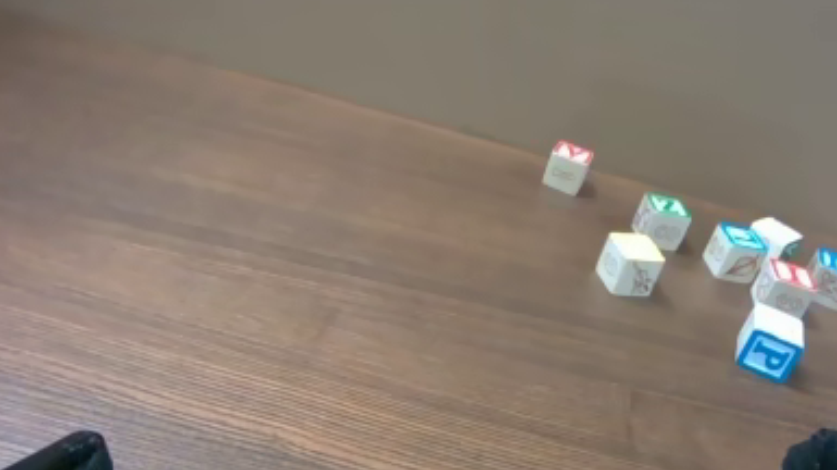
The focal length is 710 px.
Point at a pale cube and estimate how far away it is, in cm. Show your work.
Pixel: (631, 260)
Edges: (618, 295), (641, 236)
Span in the image = √((641 − 618)² + (295 − 236)²) = 63 px
Real span ≈ 4.2 cm
Distance from the camera = focal length × real span ÷ span in the image = 710 × 4.2 ÷ 63 = 47.3 cm
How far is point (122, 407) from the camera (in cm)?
29.5
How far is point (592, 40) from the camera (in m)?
0.587
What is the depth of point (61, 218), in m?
0.396
